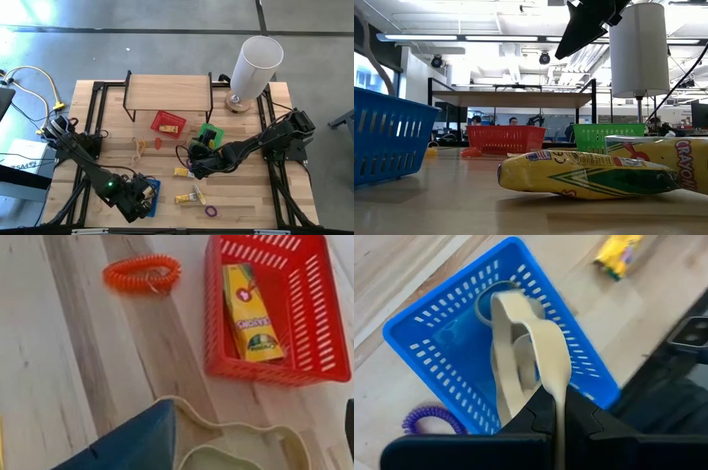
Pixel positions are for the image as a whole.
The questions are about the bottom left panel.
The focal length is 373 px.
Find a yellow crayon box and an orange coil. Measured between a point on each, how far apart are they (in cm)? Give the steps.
Yellow crayon box: at (249, 315), depth ≈ 31.8 cm
Orange coil: at (142, 273), depth ≈ 30.9 cm
Gap across the image ≈ 9.6 cm
Depth gap = 31.8 − 30.9 = 0.9 cm
Straight-line distance = √(gap across the image² + depth gap²) = √(9.6² + 0.9²) = 9.6 cm
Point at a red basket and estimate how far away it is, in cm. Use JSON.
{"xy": [317, 339], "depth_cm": 32.5}
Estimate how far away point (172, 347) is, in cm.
29.8
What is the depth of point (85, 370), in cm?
25.9
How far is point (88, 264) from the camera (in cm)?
29.5
